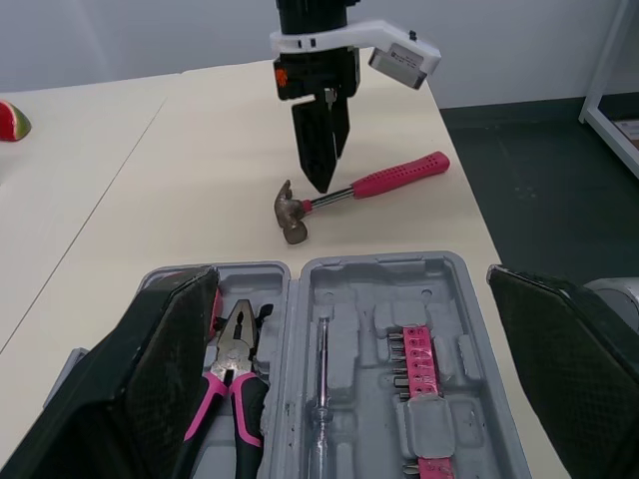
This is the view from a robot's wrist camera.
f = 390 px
What's the depth of the point at column 605, row 346 in this frame? Roughly is fine. Don't use digits.
=> six centimetres
Compare the depth of the point at column 223, row 376 and the point at column 554, row 346. Which is farther?
=> the point at column 223, row 376
Could you figure out which of the point at column 40, row 255 and the point at column 398, row 365 is farther away?
=> the point at column 40, row 255
Estimate the camera's range to the point at column 290, row 211. Roughly is fine. Don't use digits.
=> thirty-five centimetres
Please tell me the depth of the point at column 289, row 190 as seen from the camera. Roughly is fine. Don't use digits.
=> thirty-eight centimetres
Estimate how far the point at column 223, row 376 lies from the point at column 40, row 255 in the physical scene. Roughly is fine. Don't use digits.
=> twenty-seven centimetres
